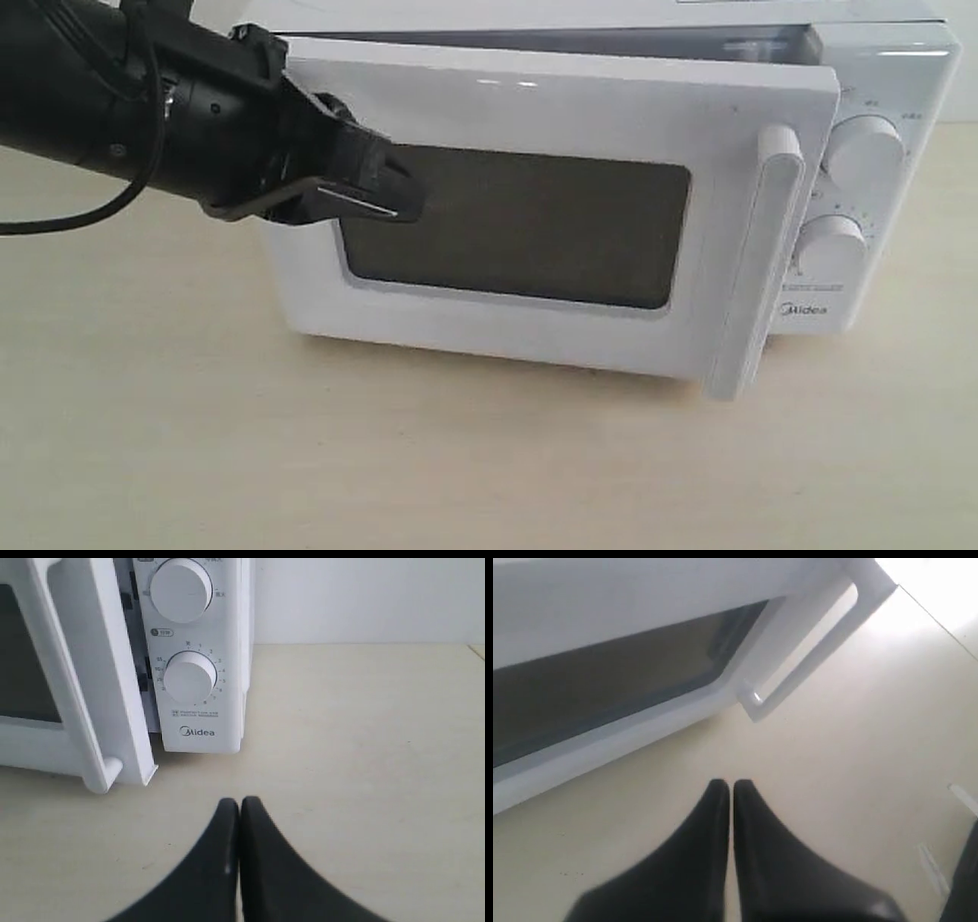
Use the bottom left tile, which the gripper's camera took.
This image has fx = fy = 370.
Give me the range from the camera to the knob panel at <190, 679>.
32.3 centimetres.
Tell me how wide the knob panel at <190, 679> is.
4.4 centimetres.
